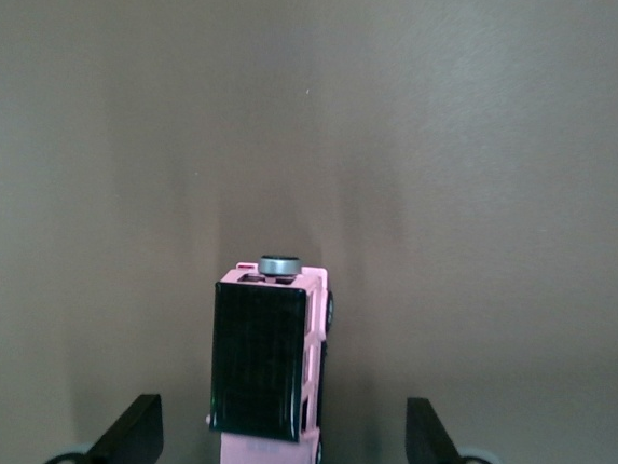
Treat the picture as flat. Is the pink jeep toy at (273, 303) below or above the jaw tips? Above
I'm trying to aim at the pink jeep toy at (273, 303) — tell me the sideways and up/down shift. Left by 0.3 inches and up by 1.5 inches
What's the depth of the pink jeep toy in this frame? 6.8 inches
